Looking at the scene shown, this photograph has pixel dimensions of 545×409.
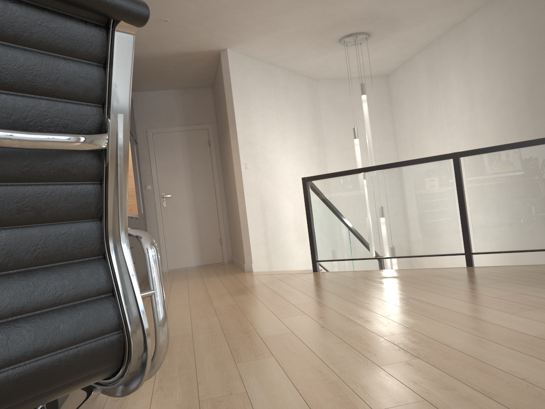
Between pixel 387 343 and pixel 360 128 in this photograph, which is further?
pixel 360 128

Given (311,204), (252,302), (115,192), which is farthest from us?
(311,204)

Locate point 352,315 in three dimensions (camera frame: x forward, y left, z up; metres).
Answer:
(2.82, -0.48, -0.66)

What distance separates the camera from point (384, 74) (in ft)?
25.2

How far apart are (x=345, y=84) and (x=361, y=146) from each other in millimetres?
1024

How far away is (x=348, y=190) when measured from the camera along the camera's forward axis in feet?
15.5

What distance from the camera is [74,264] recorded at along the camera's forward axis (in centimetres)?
69

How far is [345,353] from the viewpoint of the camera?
2118 millimetres

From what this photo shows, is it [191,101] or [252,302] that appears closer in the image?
[252,302]

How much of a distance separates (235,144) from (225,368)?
3.88 metres

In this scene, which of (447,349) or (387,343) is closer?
(447,349)

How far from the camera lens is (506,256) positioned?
5.42m

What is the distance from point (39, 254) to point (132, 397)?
4.73 feet

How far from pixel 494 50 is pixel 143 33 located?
382 centimetres

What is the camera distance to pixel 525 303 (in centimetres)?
261

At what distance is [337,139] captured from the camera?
7585 mm

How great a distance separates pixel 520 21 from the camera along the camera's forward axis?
4.80 meters

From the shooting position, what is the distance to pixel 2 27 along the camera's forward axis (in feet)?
1.85

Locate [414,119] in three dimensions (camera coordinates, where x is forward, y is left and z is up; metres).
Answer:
(7.09, -2.14, 1.28)

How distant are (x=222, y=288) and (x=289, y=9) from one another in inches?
113

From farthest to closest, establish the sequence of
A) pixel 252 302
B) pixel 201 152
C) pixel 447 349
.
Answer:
1. pixel 201 152
2. pixel 252 302
3. pixel 447 349

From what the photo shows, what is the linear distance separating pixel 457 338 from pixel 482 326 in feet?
0.75

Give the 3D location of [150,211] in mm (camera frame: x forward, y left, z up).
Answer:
(6990, 1801, -99)
